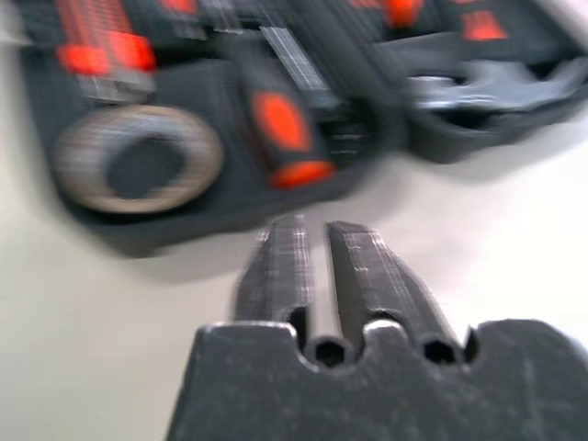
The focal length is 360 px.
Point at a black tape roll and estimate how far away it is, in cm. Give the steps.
Pixel: (96, 141)
Edge pixels: (55, 159), (222, 159)
Apparent size = 222 - 55 = 167 px
Real size ≈ 5.9 cm
Depth = focal length · real size / apparent size = 360 · 5.9 / 167 = 12.7 cm
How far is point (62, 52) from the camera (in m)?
0.158
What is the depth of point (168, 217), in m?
0.129
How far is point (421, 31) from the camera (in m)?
0.189
